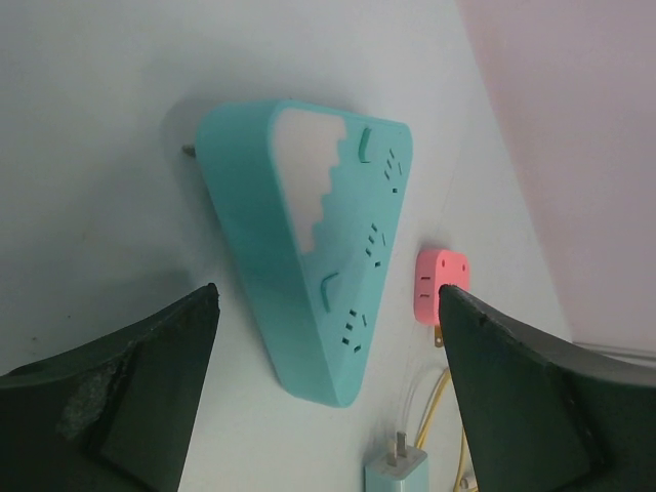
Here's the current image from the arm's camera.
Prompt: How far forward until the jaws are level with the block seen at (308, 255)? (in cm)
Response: Along where the gripper points, the separation between its tips and the block seen at (308, 255) is 0.6 cm.

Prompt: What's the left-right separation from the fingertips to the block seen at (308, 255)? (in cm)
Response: Measured left/right from the fingertips, the block seen at (308, 255) sits 0.6 cm to the left.

